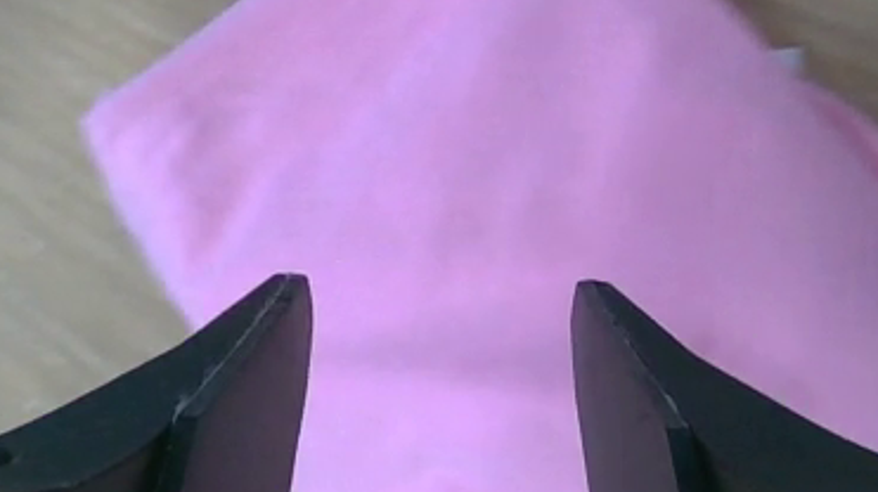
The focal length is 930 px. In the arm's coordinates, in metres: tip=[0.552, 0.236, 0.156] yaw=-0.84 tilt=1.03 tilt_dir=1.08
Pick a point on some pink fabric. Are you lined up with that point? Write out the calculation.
Pink fabric: pixel (488, 102)
Spot straight below the gripper: (678, 275)
Gap right in the picture ≈ -0.041 m
Gap up in the picture ≈ 0.047 m
Picture right, in the arm's axes = (cos(yaw), sin(yaw)) = (cos(-0.84), sin(-0.84)) = (0.667, -0.745)
Picture up, in the arm's axes = (-sin(yaw), cos(yaw)) = (0.745, 0.667)
Move = gap right × picture right + gap up × picture up = -0.041 × (0.667, -0.745) + 0.047 × (0.745, 0.667) = (0.008, 0.062) m
Target = tip + move = (0.552, 0.236) + (0.008, 0.062) = (0.560, 0.298) m
Distance to move = √(0.008² + 0.062²) = 0.063 m
Lined up (within 0.02 m)? 0.063 ≥ 0.02, so no
